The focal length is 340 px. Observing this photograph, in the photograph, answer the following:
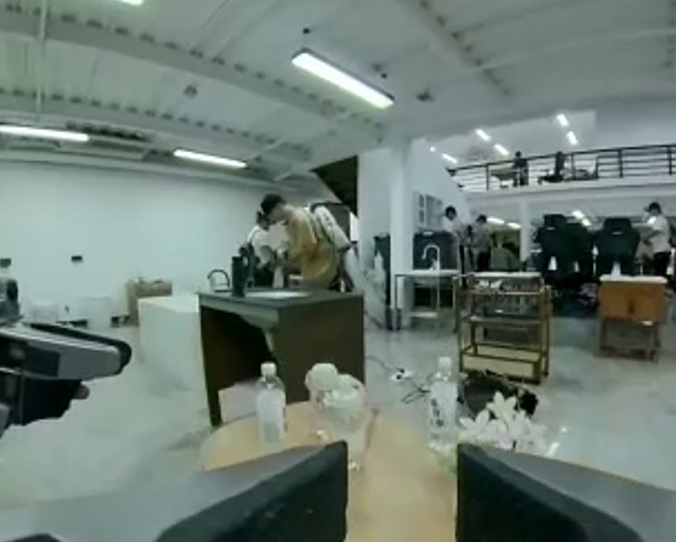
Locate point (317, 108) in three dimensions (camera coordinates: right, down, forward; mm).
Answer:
(-291, -1993, 3974)

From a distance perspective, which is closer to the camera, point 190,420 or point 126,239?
point 190,420

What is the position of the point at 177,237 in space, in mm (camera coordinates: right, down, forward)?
(-2849, -595, 5875)

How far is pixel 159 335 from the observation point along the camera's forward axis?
2861 mm

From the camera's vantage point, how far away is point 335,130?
491.0cm

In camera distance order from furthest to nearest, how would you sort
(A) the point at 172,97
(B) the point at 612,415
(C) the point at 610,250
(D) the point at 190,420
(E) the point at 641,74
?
(A) the point at 172,97, (C) the point at 610,250, (E) the point at 641,74, (D) the point at 190,420, (B) the point at 612,415

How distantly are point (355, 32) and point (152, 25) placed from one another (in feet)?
5.756

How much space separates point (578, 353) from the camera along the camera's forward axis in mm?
2638

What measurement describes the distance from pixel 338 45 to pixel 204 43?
123.9cm

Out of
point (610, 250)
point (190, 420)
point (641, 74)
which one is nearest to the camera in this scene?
point (190, 420)

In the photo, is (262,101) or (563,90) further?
(262,101)

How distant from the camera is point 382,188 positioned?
5065 mm

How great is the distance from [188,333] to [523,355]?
254.5 centimetres

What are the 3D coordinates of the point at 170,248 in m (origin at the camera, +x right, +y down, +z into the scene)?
(-2.950, -0.399, 5.826)

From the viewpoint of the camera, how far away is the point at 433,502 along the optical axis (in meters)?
0.532

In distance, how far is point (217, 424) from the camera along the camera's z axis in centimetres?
183.5

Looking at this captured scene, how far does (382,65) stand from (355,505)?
11.836 feet

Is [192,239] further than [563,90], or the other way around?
[192,239]

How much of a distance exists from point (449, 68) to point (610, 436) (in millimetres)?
3417

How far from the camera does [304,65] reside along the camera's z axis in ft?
8.724

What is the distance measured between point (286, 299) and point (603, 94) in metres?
3.637

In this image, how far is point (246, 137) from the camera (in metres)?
5.176

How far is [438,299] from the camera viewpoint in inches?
155.60
